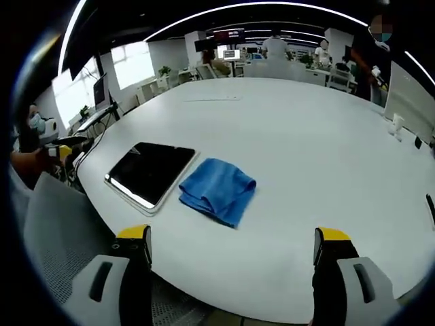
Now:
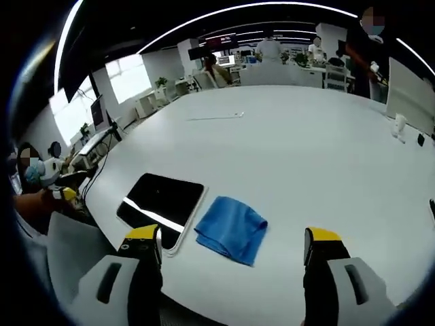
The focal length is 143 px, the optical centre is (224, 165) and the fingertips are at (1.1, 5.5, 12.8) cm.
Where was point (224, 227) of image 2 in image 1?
[209, 185]
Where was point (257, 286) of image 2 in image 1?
[241, 254]
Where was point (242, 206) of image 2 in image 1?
[230, 166]
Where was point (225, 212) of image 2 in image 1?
[213, 171]
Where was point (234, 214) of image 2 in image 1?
[221, 173]
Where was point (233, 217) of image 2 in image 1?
[220, 176]
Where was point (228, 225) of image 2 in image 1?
[214, 183]
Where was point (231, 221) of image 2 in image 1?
[217, 180]
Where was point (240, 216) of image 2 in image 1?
[228, 176]
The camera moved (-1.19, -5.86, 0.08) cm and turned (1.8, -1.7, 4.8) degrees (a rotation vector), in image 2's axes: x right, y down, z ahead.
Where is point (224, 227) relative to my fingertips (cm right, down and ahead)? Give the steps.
Same point in image 1: (209, 185)
Lens distortion: too large to triangulate
Estimated depth ~ 20.4 cm
Right of the camera ~ 0.0 cm
Down from the camera ~ 9.6 cm
From the fingertips = (right, down, depth) - fingertips = (0.0, 9.6, 20.4) - (1.1, 5.5, 12.8) = (-1.1, 4.1, 7.6) cm
Between the fingers? no
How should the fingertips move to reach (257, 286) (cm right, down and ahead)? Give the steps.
Same point in image 1: (241, 254)
Lens distortion: too large to triangulate
Estimated depth ~ 14.0 cm
Right of the camera ~ 4.5 cm
Down from the camera ~ 16.7 cm
From the fingertips = (right, down, depth) - fingertips = (4.5, 16.7, 14.0) - (1.1, 5.5, 12.8) = (3.4, 11.2, 1.2) cm
Between the fingers? no
